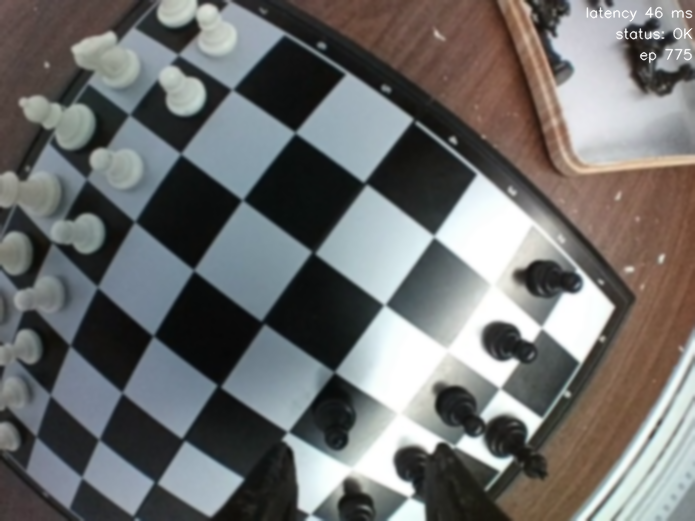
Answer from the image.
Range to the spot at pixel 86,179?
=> Approx. 11.8 cm.
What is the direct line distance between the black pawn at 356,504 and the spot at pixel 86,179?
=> Approx. 17.6 cm.
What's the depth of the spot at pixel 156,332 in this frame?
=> Approx. 12.5 cm.
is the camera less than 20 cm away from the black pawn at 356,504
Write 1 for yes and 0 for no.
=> 1
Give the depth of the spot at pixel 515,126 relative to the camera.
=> Approx. 15.3 cm.
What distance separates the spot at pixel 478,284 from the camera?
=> Approx. 13.8 cm.
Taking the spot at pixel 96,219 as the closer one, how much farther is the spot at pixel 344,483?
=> Approx. 2.0 cm.
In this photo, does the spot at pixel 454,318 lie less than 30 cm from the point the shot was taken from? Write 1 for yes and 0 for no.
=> 1
